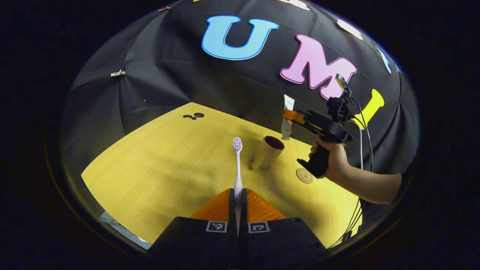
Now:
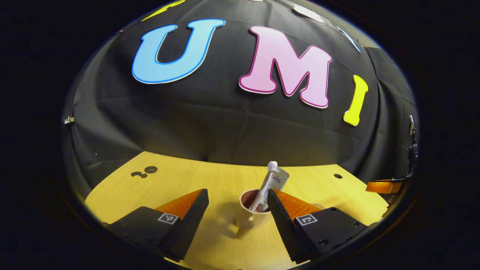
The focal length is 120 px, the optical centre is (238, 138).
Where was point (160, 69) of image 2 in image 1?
[227, 49]
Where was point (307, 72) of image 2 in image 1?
[330, 76]
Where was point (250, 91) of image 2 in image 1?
[286, 79]
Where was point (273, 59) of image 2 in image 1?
[307, 62]
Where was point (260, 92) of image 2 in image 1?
[293, 81]
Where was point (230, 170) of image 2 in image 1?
[256, 128]
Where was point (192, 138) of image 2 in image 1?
[237, 99]
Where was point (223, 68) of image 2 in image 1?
[272, 59]
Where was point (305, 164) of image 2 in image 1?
[310, 142]
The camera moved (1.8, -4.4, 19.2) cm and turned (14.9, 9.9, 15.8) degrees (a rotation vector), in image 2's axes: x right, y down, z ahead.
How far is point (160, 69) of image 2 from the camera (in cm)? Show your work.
Match in image 1: (227, 49)
Lens distortion: too large to triangulate
Depth: about 26.2 cm
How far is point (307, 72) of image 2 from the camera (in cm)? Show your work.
Match in image 1: (330, 76)
Lens distortion: too large to triangulate
Depth: about 31.2 cm
